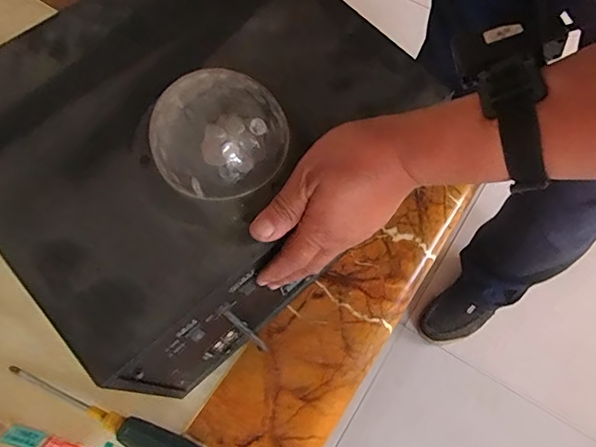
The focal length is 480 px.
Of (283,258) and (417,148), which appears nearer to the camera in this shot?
(417,148)

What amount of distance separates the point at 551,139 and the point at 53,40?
0.408 m

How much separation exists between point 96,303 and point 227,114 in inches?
6.06

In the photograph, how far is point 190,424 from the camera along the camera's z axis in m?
0.480

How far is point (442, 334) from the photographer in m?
0.937

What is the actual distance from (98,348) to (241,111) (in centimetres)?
18.0

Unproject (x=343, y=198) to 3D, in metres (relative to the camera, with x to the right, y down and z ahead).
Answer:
(0.031, -0.017, 0.315)

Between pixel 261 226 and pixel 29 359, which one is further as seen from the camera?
pixel 29 359

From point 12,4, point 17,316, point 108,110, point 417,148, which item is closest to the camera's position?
point 417,148

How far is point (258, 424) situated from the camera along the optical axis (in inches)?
18.79

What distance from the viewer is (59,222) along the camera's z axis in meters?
0.362

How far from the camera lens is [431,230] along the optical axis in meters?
0.547

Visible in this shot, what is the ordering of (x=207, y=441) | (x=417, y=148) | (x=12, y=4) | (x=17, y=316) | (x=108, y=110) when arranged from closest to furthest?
1. (x=417, y=148)
2. (x=108, y=110)
3. (x=207, y=441)
4. (x=17, y=316)
5. (x=12, y=4)

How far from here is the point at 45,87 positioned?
40.3 cm

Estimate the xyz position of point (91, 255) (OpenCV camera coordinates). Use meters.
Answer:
(-0.142, 0.023, 0.349)

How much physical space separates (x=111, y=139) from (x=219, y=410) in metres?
0.279

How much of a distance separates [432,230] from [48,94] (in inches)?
15.67

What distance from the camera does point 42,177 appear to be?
37.4 centimetres

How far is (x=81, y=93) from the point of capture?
15.67 inches

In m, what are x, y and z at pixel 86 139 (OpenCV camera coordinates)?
(-0.160, -0.064, 0.384)

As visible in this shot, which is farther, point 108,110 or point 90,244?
point 108,110

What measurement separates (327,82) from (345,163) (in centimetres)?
10.8

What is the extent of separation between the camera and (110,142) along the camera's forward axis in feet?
1.257
